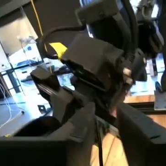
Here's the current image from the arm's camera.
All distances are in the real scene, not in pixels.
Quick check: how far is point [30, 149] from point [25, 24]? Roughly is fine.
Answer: 4177 millimetres.
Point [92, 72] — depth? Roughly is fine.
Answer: 132 millimetres.
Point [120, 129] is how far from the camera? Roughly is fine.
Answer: 87 millimetres.
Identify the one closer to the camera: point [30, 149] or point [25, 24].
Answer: Point [30, 149].
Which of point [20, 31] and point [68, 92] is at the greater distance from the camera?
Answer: Point [20, 31].
